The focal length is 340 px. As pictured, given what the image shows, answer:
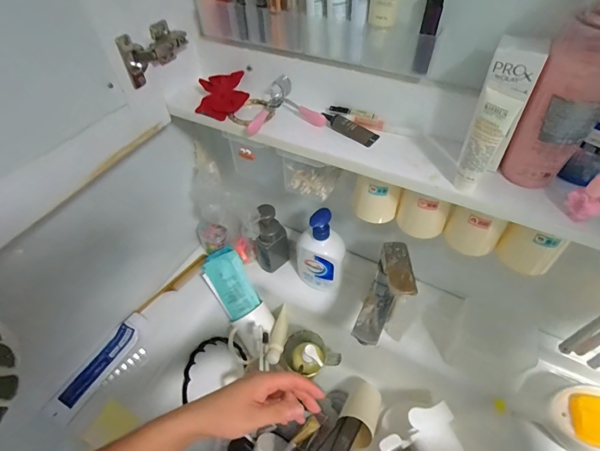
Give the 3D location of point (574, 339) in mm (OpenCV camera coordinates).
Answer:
(368, 152, 462)

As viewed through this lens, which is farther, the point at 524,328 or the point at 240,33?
the point at 524,328

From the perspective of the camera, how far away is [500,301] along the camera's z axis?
0.58 m

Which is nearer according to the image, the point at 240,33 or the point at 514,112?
the point at 514,112

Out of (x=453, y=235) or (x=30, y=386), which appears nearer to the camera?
(x=453, y=235)

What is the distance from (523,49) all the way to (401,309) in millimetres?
458

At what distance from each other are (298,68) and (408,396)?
62.6cm

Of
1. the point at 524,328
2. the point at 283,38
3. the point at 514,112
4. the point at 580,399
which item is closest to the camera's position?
the point at 514,112

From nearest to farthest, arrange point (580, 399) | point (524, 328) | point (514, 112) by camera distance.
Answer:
1. point (514, 112)
2. point (580, 399)
3. point (524, 328)

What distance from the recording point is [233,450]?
60.7 cm

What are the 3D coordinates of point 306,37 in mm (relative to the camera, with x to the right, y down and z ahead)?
(8, -225, 413)

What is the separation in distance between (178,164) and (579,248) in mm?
653

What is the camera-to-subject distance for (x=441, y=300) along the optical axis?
2.044 feet

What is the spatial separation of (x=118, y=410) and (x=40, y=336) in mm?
184

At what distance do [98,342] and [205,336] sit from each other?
0.605ft

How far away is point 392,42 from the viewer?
373 mm

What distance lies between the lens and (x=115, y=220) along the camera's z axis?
0.51m

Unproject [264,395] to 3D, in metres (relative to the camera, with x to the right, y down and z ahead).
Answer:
(-0.038, 0.179, 0.364)

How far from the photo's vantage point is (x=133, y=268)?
1.956 ft

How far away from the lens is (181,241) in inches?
27.16

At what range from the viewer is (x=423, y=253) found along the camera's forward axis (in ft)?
2.05

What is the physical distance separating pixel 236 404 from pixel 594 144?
0.44 meters

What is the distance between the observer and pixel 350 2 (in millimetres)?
370
